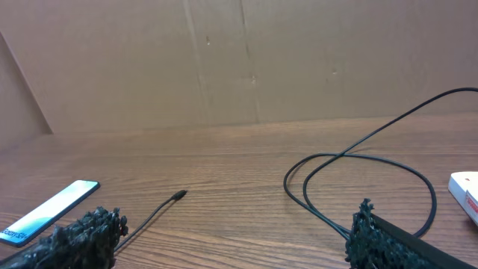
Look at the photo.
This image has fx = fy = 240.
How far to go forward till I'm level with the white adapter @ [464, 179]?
Approximately 18.7 centimetres
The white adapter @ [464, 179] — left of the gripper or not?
No
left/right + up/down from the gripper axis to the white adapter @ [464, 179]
29.1 centimetres right, then 11.1 centimetres down
